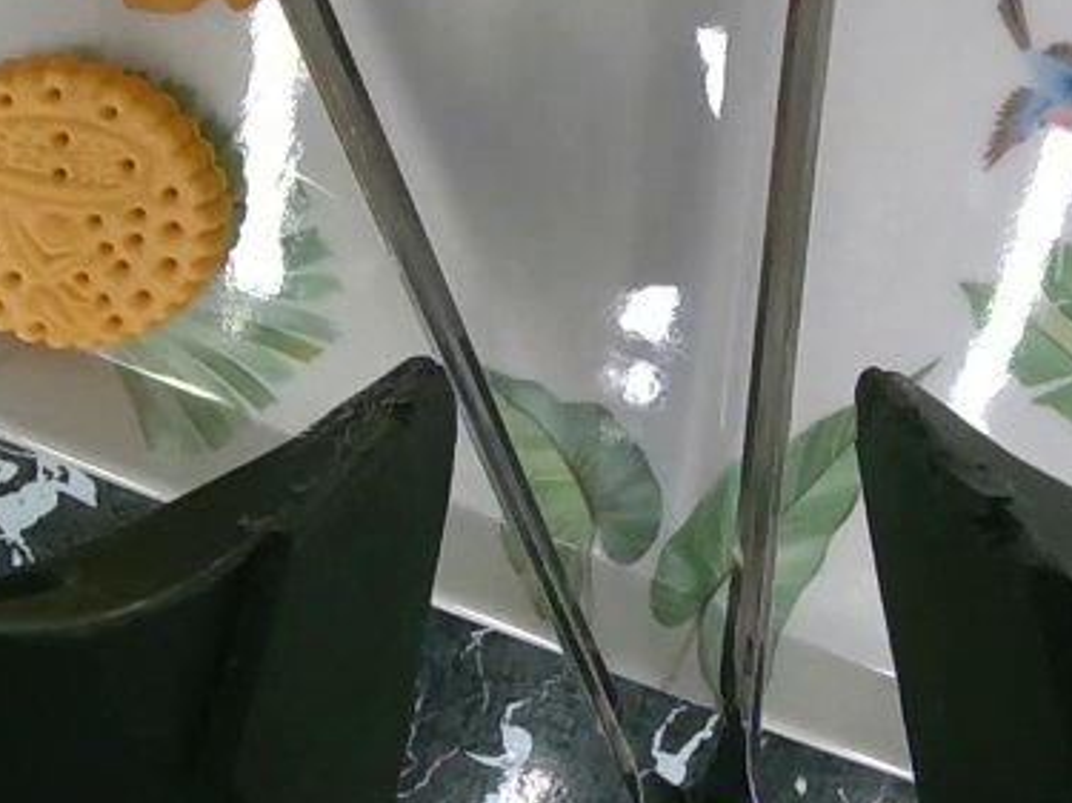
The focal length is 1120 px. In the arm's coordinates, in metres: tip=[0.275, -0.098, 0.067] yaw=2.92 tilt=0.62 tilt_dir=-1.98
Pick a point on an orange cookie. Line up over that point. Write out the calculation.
Orange cookie: at (64, 207)
Going straight down, the gripper lands at: (627, 285)
Offset right in the image ≈ -0.089 m
Offset up in the image ≈ 0.018 m
Image right, in the arm's axes = (cos(yaw), sin(yaw)) = (cos(2.92), sin(2.92)) = (-0.976, 0.220)
Image up, in the arm's axes = (-sin(yaw), cos(yaw)) = (-0.220, -0.976)
Move = offset right × image right + offset up × image up = -0.089 × (-0.976, 0.220) + 0.018 × (-0.220, -0.976) = (0.083, -0.037) m
Goal = tip + move = (0.275, -0.098) + (0.083, -0.037) = (0.358, -0.135) m
Length of the move = √(0.083² + (-0.037)²) = 0.091 m
Lined up already (within 0.02 m)? 0.091 ≥ 0.02, so no
